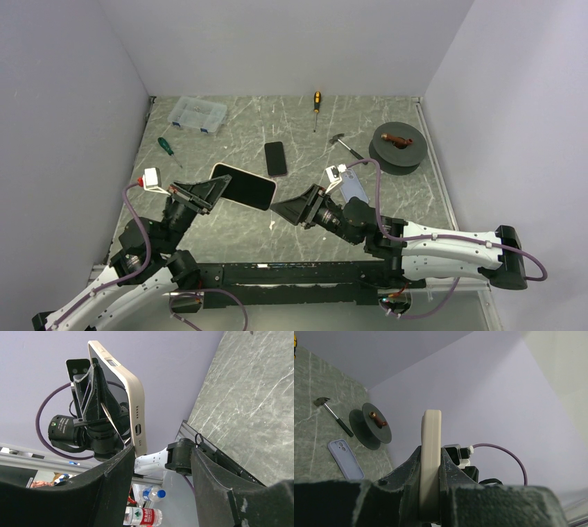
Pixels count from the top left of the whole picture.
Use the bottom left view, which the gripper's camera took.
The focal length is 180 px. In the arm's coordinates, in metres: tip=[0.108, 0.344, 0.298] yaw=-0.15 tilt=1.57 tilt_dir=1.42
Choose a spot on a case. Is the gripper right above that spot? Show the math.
Case: at (136, 408)
Going straight down, the gripper lands at: (162, 450)
Error right in the picture: about 0.026 m (measured in the arm's xy plane; from this camera angle, the point appears left of the landing spot)
Error up in the picture: about 0.012 m
Picture right, in the arm's axes = (cos(yaw), sin(yaw)) = (cos(-0.15), sin(-0.15)) = (0.989, -0.149)
Picture up, in the arm's axes = (-sin(yaw), cos(yaw)) = (0.149, 0.989)
Move = error right * picture right + error up * picture up = 0.026 * (0.989, -0.149) + 0.012 * (0.149, 0.989) = (0.028, 0.008) m
New position = tip + move = (0.108, 0.344) + (0.028, 0.008) = (0.136, 0.352) m
Length of the move = sqrt(0.028^2 + 0.008^2) = 0.029 m
Lined up (within 0.02 m)? 0.029 >= 0.02, so no
